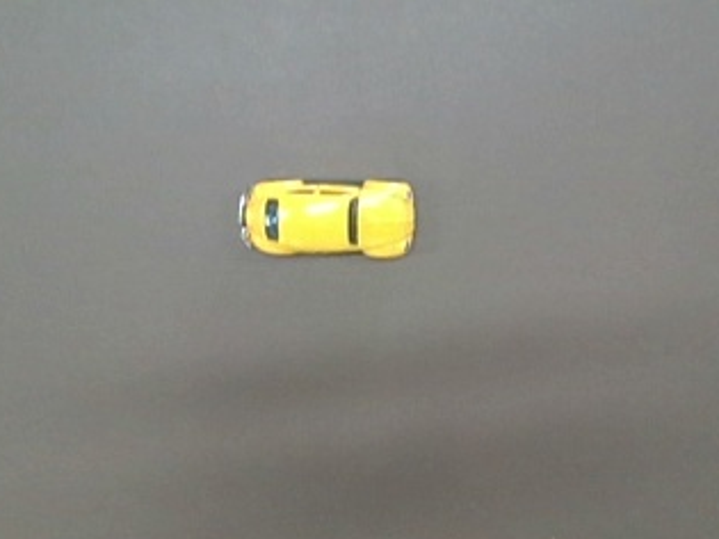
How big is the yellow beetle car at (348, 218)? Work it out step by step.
Physical size ≈ 10.8 cm
Edge pixels: (240, 217), (413, 220)
Size in pixels = √((413 - 240)² + (220 - 217)²) = 173 px
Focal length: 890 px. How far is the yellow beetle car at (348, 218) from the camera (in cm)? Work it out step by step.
Distance from the camera = focal length · physical size / size in pixels = 890 · 10.8 / 173 = 55.6 cm
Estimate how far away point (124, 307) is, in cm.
57.5
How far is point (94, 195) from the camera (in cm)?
56.4
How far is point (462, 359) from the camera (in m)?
0.581
